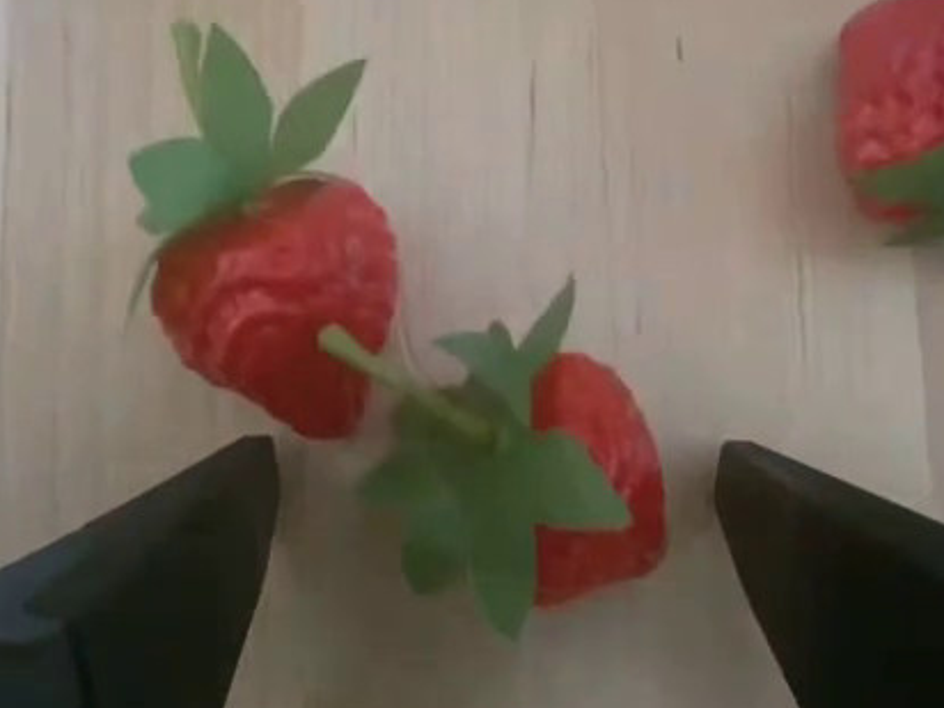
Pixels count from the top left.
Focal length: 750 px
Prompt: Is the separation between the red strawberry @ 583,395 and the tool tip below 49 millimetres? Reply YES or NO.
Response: YES

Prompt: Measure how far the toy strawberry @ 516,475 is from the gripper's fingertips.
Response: 2.4 centimetres in a straight line.

